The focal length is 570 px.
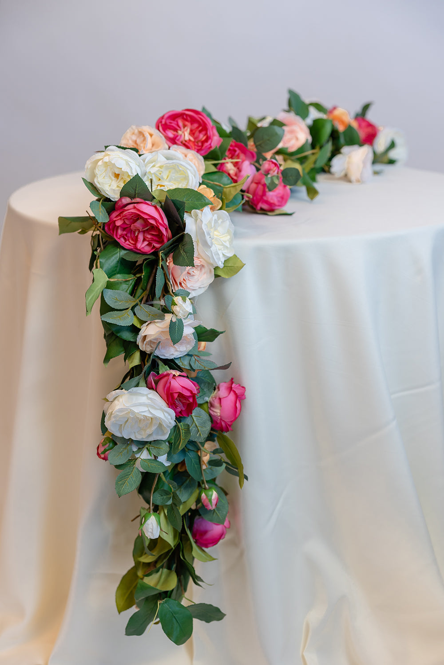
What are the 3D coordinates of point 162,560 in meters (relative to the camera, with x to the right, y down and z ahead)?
(-0.10, 0.37, 0.93)

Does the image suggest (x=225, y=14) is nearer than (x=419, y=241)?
No

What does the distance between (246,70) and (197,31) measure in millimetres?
247

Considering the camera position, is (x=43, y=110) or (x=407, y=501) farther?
(x=43, y=110)

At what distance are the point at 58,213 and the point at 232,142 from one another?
1.16 ft

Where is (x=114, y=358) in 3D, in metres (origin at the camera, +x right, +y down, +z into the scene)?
(-0.18, 0.04, 0.94)

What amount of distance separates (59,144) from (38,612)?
1.92m

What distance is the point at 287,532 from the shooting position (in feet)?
3.22

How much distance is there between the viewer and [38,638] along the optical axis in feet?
3.60

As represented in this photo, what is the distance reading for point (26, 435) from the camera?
1.04 meters

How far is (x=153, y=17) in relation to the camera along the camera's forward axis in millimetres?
2299

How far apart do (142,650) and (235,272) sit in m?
0.74

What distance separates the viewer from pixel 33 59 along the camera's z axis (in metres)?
2.34

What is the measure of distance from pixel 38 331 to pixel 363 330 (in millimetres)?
562

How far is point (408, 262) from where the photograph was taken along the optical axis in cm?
92

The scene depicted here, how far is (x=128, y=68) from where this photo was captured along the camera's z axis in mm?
2348

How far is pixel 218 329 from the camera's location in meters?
0.90

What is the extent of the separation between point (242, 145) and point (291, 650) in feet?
3.03

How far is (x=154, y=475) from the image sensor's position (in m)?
0.93

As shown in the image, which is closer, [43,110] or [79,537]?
[79,537]

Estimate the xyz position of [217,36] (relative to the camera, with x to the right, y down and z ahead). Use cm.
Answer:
(-2, -122, 234)
